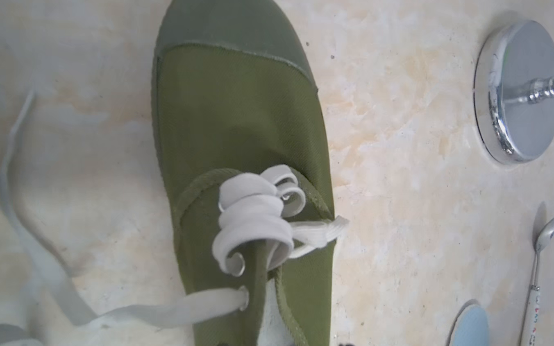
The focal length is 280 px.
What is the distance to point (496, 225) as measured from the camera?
0.32 metres

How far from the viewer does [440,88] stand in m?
0.28

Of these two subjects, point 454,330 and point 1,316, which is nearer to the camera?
point 1,316

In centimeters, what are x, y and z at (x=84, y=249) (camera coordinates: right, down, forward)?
(-10.2, 3.8, 14.2)

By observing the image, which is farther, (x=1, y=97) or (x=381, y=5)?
(x=381, y=5)

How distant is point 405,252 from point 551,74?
0.27 metres

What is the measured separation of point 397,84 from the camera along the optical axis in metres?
0.25

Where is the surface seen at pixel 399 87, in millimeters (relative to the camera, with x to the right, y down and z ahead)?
(108, -70, 250)

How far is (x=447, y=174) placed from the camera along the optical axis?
280 mm

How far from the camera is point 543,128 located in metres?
0.32

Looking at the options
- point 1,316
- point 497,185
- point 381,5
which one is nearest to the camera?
point 1,316

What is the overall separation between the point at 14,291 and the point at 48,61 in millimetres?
106

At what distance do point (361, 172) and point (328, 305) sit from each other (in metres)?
0.11

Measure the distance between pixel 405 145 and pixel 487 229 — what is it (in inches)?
6.43

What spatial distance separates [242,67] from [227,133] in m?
0.03

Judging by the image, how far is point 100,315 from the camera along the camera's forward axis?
144 mm

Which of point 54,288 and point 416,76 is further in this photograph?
point 416,76

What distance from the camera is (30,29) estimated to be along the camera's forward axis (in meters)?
0.14

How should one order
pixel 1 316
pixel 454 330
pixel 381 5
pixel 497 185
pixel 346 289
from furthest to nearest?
pixel 497 185
pixel 454 330
pixel 381 5
pixel 346 289
pixel 1 316

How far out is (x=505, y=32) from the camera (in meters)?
0.30

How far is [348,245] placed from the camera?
22.1 cm

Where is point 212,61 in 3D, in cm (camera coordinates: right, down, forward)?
(-2.9, -4.6, 12.8)
